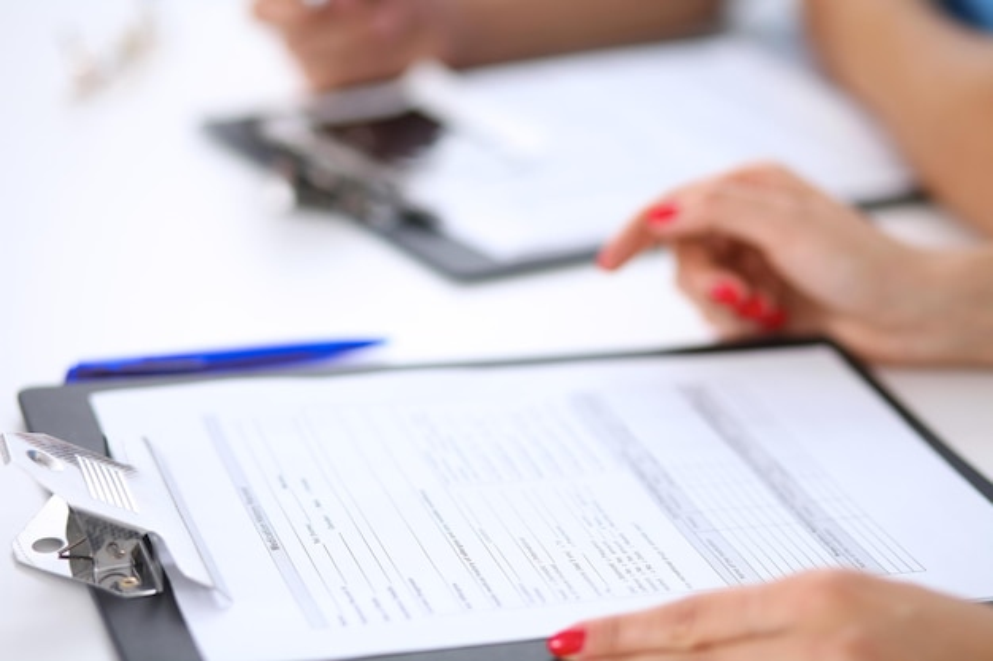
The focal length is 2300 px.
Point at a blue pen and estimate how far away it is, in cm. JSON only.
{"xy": [214, 359], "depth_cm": 87.2}
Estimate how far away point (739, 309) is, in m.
0.927
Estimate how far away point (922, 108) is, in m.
1.070
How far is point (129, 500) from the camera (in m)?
0.757
